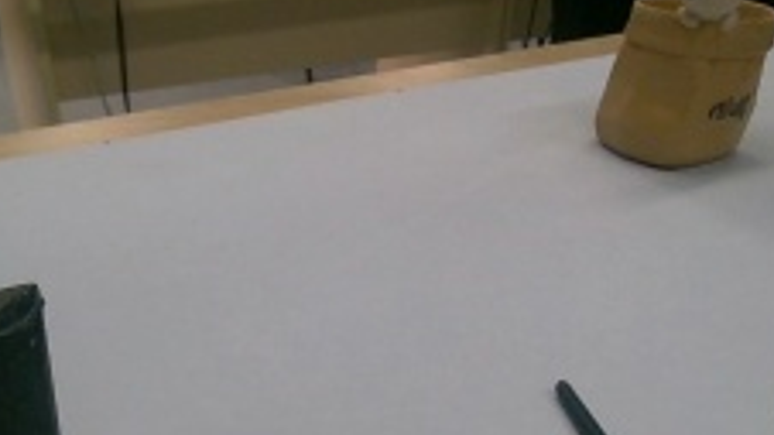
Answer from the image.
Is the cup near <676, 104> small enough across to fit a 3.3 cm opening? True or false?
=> false
